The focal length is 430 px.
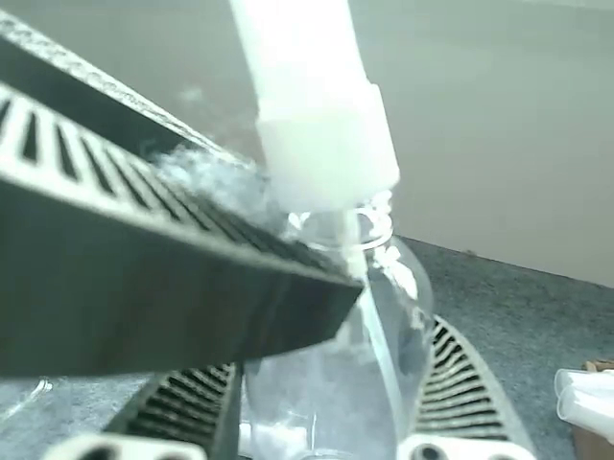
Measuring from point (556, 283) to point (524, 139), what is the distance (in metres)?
0.15

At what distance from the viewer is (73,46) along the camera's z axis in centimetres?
54.5

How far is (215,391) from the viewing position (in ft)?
0.30

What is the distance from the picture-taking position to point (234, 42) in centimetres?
46.9

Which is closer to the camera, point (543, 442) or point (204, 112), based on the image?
point (543, 442)

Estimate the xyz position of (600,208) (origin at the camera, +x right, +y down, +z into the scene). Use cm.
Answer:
(26.4, -2.1, 40.7)

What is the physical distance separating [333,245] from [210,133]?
18.73 inches

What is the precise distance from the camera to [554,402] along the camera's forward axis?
29.2 cm

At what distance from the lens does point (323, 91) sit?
7.3 cm

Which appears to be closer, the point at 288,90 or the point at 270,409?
the point at 288,90

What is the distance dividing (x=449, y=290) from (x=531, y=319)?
71 mm

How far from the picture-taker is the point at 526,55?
38.0 centimetres

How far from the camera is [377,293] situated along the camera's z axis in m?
0.09

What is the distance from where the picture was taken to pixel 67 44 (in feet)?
1.79

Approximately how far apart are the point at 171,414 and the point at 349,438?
4.2cm

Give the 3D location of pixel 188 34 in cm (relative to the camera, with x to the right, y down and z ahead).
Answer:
(-14.5, -21.8, 48.4)

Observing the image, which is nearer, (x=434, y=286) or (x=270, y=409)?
(x=270, y=409)

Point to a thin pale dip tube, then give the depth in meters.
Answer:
(365,307), 0.091 meters
